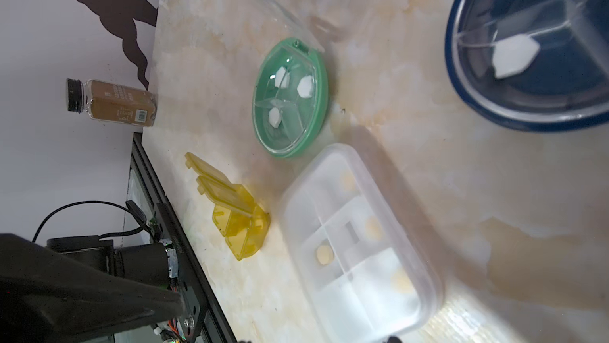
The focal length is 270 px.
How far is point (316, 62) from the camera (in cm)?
16.2
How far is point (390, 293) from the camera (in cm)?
13.3
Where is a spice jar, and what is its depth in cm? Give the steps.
Location: (115, 104)
Opposite edges: (106, 120), (113, 84)
Size in the image = √((113 - 106)² + (120 - 84)²) = 37 px
Real size ≈ 5.2 cm
Distance from the camera = focal length · real size / size in the image = 270 · 5.2 / 37 = 37.9 cm
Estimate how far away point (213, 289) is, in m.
0.304
